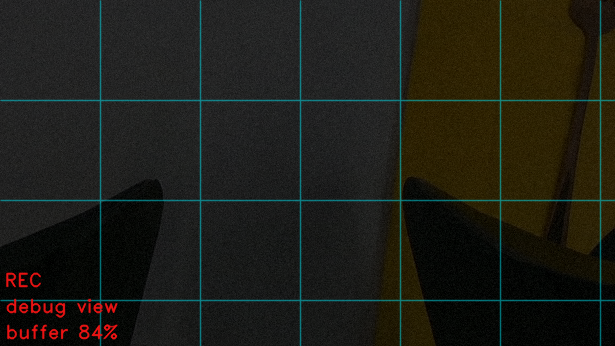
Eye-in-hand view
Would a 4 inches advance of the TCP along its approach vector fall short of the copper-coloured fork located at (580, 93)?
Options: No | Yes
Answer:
No
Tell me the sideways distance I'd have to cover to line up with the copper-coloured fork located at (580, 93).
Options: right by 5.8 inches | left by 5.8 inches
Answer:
right by 5.8 inches
